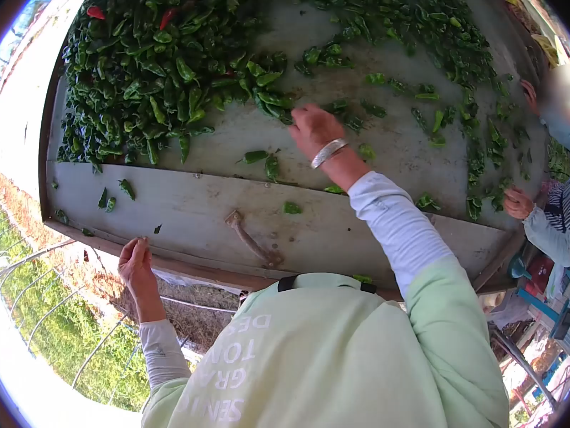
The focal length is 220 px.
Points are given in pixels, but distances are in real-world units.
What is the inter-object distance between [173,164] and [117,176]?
17.5cm

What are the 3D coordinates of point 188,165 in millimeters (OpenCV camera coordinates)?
(-207, -103, 426)

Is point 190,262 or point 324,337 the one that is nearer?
point 324,337

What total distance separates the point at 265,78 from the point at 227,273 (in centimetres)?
42.2

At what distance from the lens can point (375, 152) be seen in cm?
40.8

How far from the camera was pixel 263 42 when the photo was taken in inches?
13.71

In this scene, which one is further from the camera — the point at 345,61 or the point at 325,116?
the point at 345,61

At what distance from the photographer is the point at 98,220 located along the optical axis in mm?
453

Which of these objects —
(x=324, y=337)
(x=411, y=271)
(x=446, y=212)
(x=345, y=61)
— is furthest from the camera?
(x=446, y=212)

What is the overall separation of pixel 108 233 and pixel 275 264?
477 mm

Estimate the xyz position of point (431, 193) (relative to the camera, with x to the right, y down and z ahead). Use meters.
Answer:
(0.347, -0.050, 0.434)

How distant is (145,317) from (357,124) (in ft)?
1.743

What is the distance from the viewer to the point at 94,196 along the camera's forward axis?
42.9 cm

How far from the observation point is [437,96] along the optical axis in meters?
0.348

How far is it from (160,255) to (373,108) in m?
0.579

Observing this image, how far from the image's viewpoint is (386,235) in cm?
26.0

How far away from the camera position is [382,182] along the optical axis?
272mm

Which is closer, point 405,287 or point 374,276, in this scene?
point 405,287

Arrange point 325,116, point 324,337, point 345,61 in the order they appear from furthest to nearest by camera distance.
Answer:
point 345,61
point 325,116
point 324,337

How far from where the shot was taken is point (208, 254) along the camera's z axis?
0.469 m

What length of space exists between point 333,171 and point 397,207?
0.106m

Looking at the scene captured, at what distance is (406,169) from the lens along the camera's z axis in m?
0.418

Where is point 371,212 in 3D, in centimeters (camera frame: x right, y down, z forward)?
(11.7, -0.2, 27.9)
